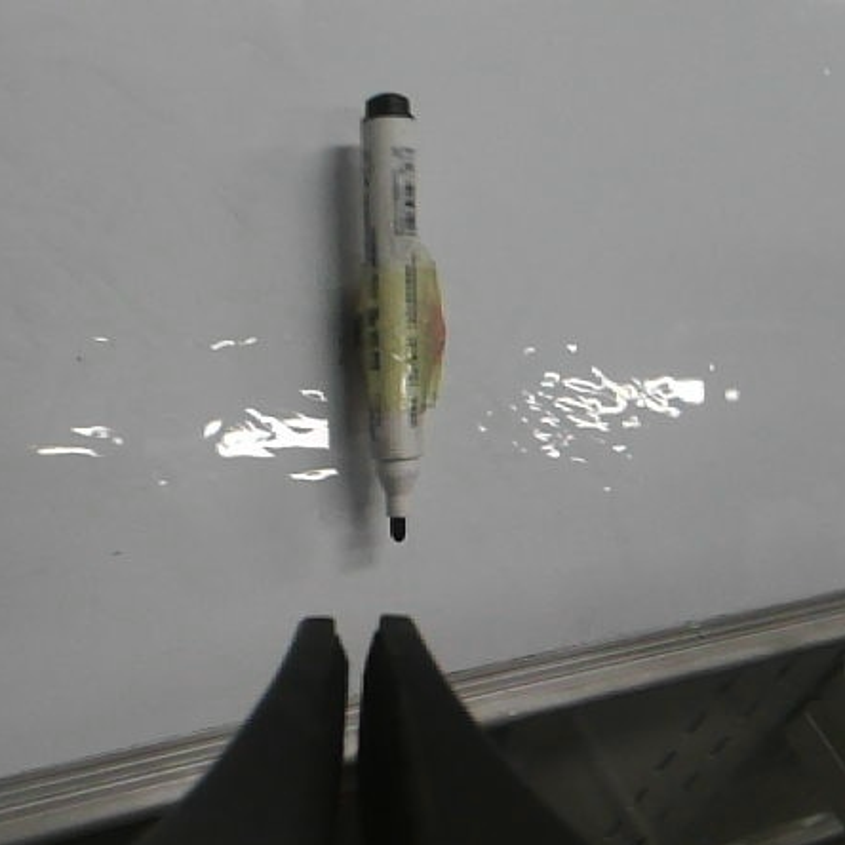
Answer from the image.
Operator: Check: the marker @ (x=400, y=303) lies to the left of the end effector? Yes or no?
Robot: No.
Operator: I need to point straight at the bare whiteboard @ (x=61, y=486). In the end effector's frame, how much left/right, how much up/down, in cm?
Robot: Left 8.1 centimetres and down 3.7 centimetres.
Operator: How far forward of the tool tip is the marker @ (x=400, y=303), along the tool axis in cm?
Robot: 16.8 centimetres.
